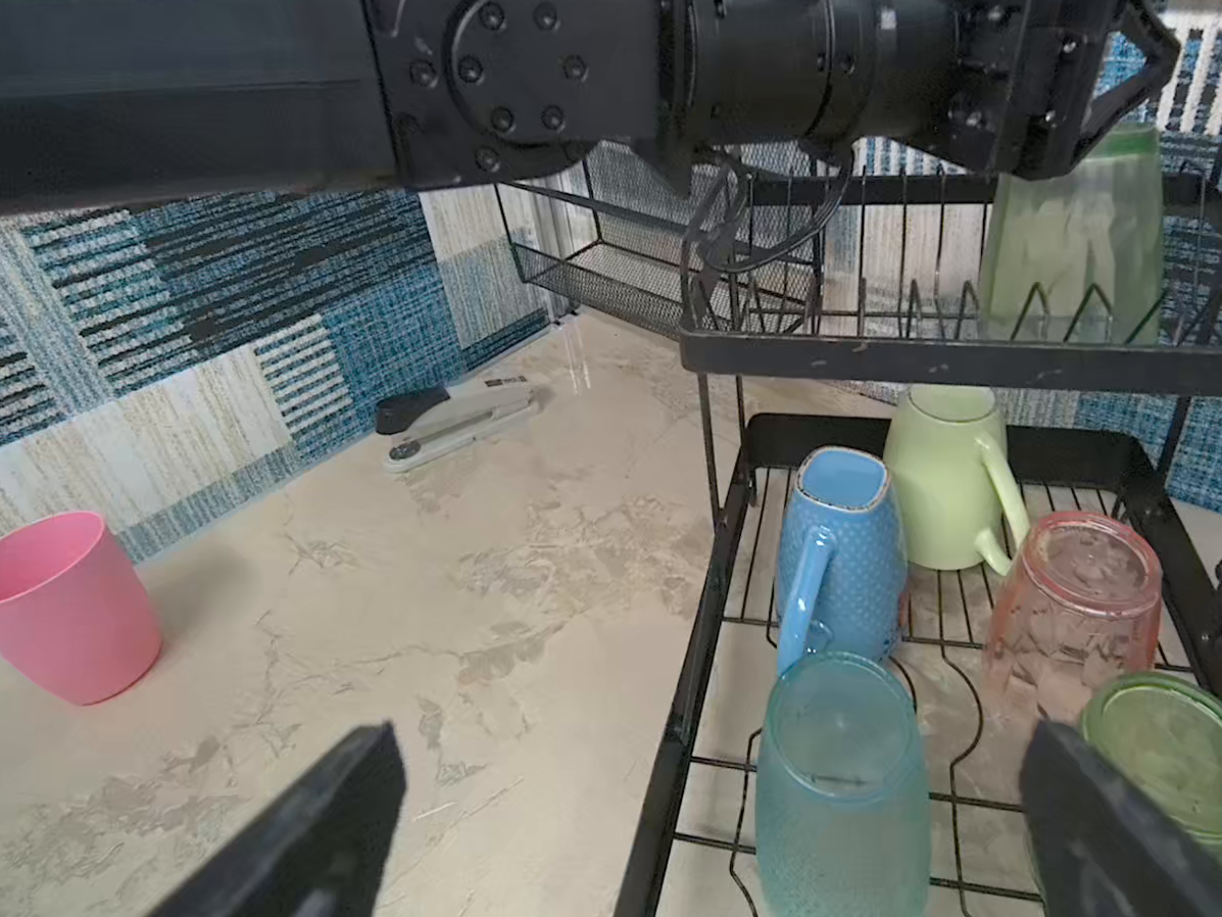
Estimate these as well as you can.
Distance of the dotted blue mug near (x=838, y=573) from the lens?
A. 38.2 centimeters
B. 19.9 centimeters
A. 38.2 centimeters
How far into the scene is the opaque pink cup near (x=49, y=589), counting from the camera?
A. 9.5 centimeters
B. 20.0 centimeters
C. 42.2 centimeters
C. 42.2 centimeters
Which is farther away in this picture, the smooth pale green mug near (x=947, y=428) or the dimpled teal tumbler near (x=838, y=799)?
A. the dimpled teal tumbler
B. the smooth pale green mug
B. the smooth pale green mug
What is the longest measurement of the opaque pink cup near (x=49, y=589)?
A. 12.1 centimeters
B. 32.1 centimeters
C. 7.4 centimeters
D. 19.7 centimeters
A. 12.1 centimeters
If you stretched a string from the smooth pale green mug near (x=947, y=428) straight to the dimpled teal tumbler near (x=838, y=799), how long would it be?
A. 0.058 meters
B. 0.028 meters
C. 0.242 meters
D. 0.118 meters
C. 0.242 meters
